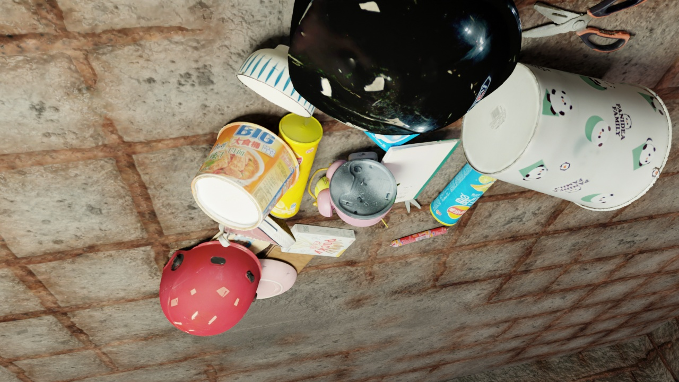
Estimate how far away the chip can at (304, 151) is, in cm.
85.4
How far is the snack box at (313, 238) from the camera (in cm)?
112.5
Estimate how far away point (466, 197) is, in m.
0.98
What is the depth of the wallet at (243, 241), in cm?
106.3
